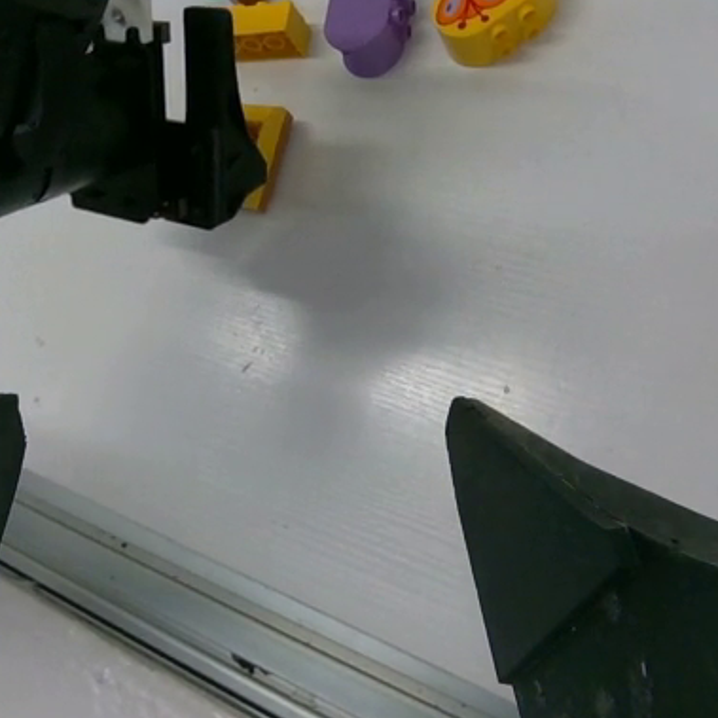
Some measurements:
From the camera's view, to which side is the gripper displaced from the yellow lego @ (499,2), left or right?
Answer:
Left
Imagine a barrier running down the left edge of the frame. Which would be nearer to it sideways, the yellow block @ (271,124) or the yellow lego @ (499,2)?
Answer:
The yellow block
